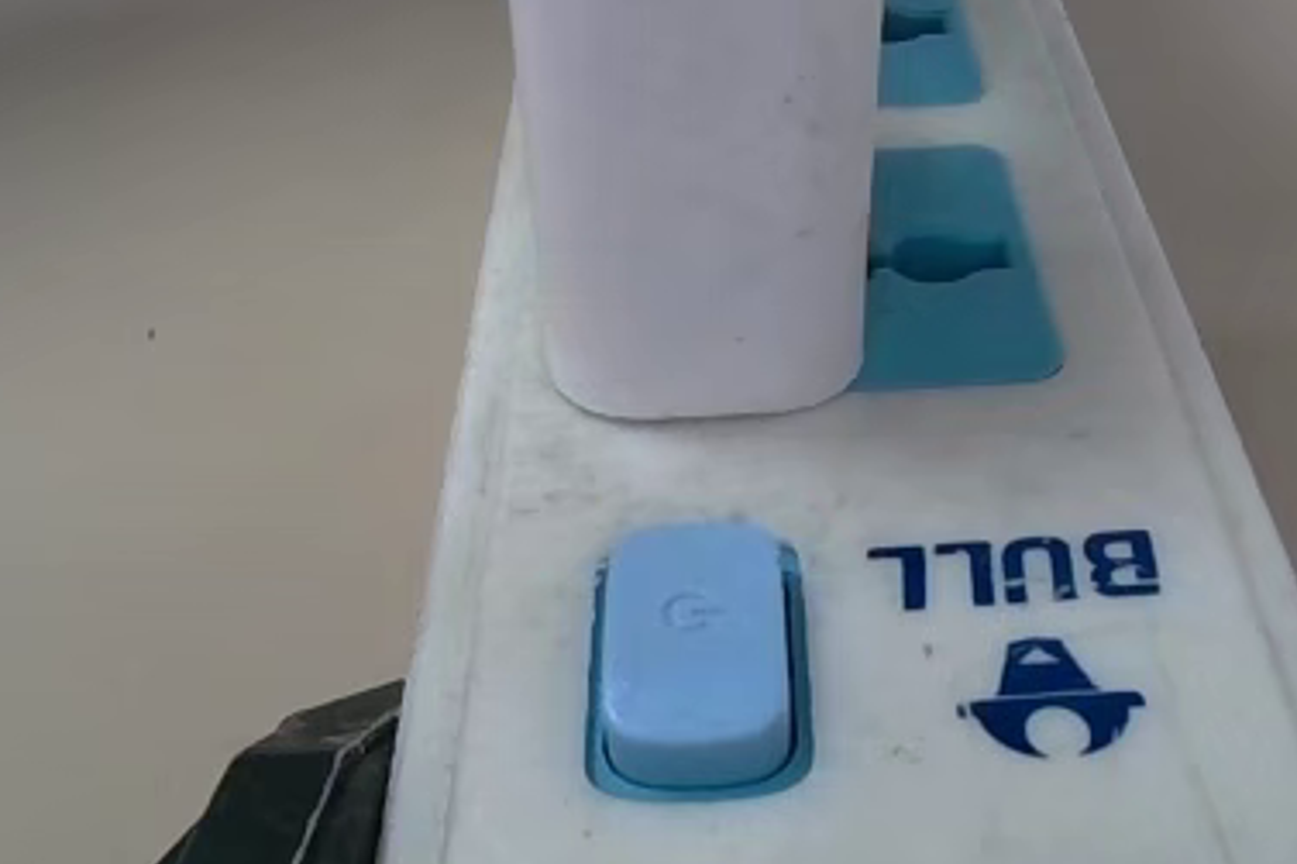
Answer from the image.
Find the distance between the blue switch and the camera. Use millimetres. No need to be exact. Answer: 76 mm
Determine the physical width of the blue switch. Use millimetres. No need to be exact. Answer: 12 mm
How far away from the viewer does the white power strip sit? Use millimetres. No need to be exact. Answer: 80 mm
